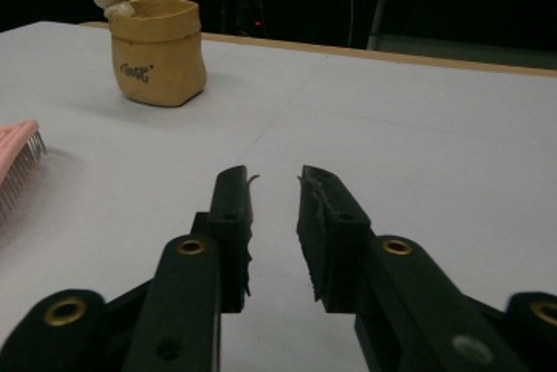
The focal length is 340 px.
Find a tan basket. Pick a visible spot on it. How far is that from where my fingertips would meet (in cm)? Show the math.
Where the fingertips would meet: at (273, 205), depth ≈ 11.2 cm
Tan basket: at (160, 70), depth ≈ 28.1 cm
Forward = object depth − fingertip depth = 28.1 − 11.2 = 16.9 cm
Right of the fingertips ≈ -8.1 cm
Down from the fingertips ≈ -10.3 cm
Straight-line distance = √(forward² + right² + down²) = √(16.9² + (-8.1)² + (-10.3)²) = 21.4 cm
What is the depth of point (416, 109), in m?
0.29
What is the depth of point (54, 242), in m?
0.18
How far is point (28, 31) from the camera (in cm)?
52.3
